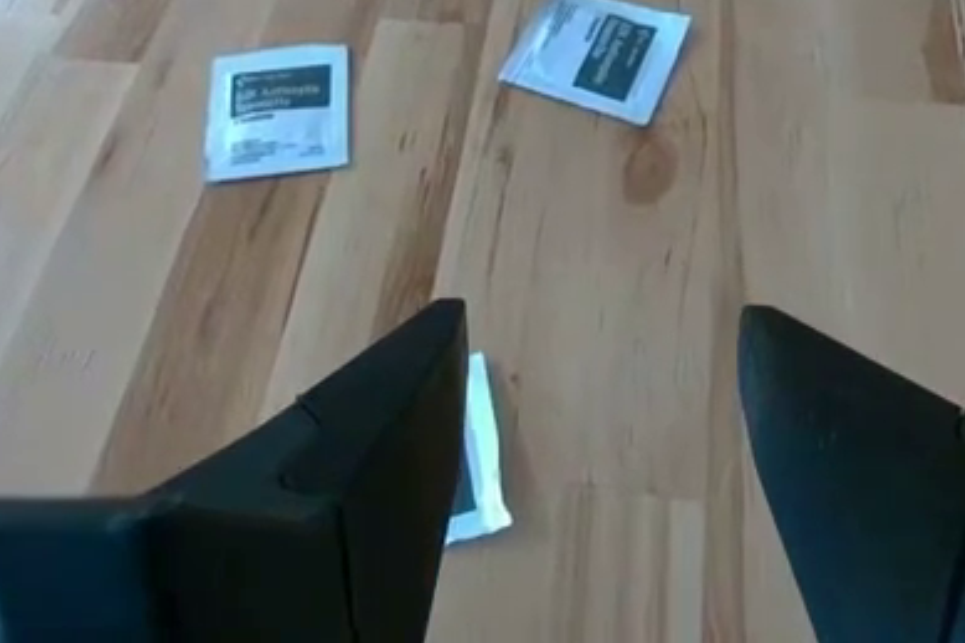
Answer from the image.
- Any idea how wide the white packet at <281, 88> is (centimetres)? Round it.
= 5
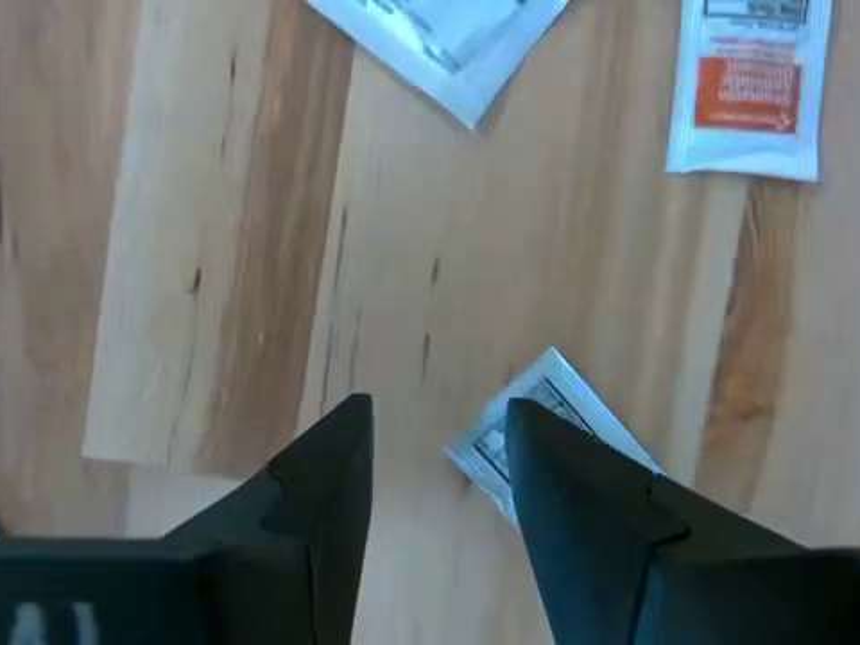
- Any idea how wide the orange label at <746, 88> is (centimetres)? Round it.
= 2
